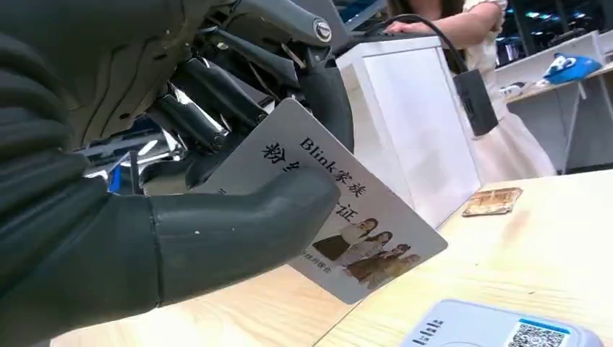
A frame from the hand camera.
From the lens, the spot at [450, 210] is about 0.43 m away.
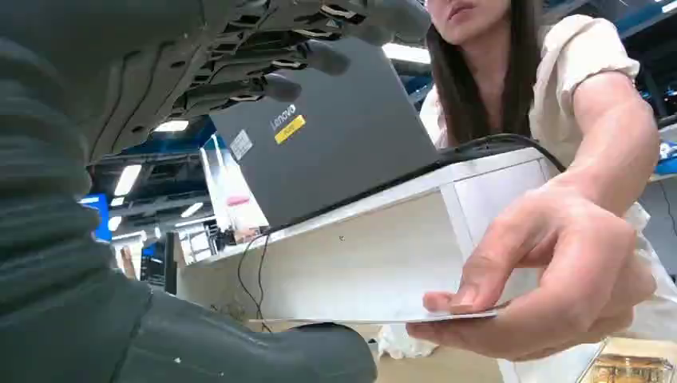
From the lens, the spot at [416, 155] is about 0.34 m away.
